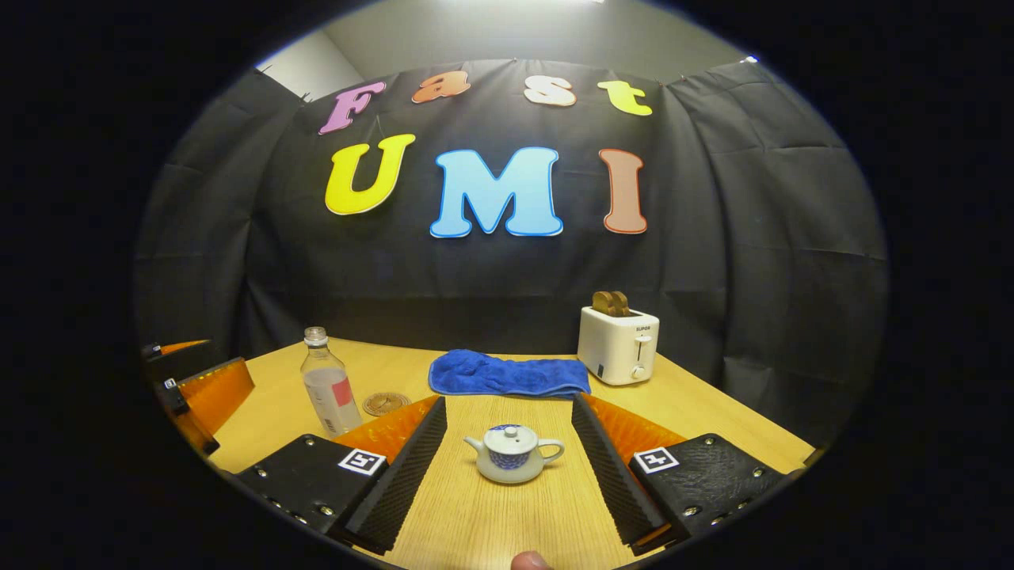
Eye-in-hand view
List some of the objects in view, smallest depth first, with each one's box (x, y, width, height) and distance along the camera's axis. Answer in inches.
1. white and blue teapot: [464, 424, 101, 60]; 8.1 in
2. plastic bottle: [300, 327, 62, 111]; 8.4 in
3. round wooden coaster: [363, 393, 47, 23]; 14.9 in
4. white toaster: [578, 306, 81, 80]; 18.5 in
5. blue towel: [429, 349, 161, 49]; 20.6 in
6. yellow letter U: [325, 134, 91, 81]; 24.5 in
7. blue letter M: [430, 147, 133, 91]; 25.6 in
8. brown letter I: [599, 149, 48, 85]; 26.2 in

